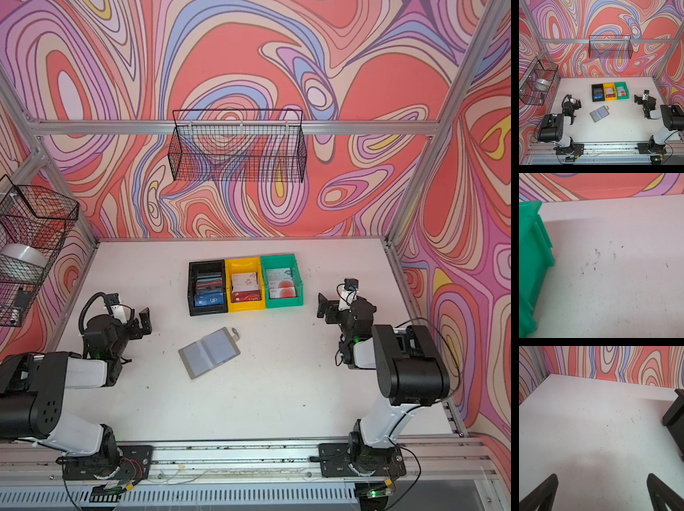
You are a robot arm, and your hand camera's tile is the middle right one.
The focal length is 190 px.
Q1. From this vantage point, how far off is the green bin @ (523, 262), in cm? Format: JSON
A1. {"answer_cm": 19.7}

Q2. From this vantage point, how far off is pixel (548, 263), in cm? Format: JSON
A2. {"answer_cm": 26.5}

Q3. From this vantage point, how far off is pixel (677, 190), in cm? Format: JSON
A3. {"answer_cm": 39.2}

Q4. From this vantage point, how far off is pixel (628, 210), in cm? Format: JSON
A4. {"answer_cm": 34.7}

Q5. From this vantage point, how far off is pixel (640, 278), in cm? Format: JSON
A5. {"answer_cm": 23.3}

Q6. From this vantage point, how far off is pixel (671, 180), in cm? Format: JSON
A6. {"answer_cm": 38.3}

